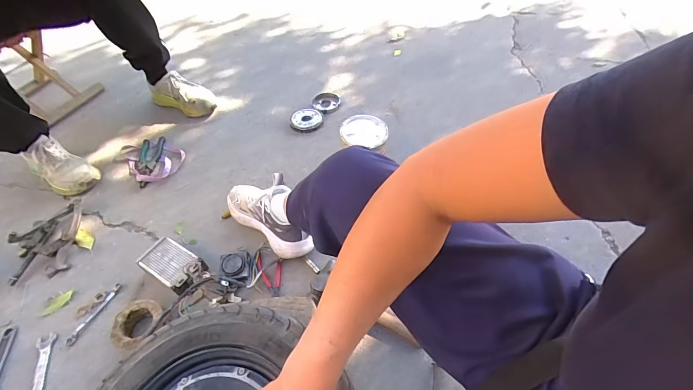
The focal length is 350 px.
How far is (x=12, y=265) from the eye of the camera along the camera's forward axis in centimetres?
82.6

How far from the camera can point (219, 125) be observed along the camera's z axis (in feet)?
3.616

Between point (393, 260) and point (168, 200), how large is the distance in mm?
790

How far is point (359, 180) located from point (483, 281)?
17.5cm

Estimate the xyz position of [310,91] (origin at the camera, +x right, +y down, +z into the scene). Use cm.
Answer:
(-12.4, -35.7, 122.0)

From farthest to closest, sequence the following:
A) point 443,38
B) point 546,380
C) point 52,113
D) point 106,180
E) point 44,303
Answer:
point 443,38 > point 52,113 > point 106,180 > point 44,303 > point 546,380

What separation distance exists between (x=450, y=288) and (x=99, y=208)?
0.932m

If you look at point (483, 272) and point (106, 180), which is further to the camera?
point (106, 180)

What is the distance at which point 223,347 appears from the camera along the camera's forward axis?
20.58 inches

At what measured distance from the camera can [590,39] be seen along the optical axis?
1.350 metres

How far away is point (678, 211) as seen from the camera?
0.174 m

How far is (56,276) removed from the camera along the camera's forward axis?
0.805 metres

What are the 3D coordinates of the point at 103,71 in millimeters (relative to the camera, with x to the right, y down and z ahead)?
(-969, -492, 1400)

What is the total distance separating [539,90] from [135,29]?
48.31 inches

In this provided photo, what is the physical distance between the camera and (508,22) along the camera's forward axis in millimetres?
1439

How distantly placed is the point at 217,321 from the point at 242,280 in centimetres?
22.8

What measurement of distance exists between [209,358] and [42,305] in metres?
0.517

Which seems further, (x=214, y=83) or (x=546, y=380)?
(x=214, y=83)

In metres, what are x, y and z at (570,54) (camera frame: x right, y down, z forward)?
(0.820, -0.515, 1.288)

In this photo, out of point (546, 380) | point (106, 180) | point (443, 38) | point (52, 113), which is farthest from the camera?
point (443, 38)

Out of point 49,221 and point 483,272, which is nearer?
point 483,272

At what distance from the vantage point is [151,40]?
97.3 cm

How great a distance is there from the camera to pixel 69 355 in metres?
0.693
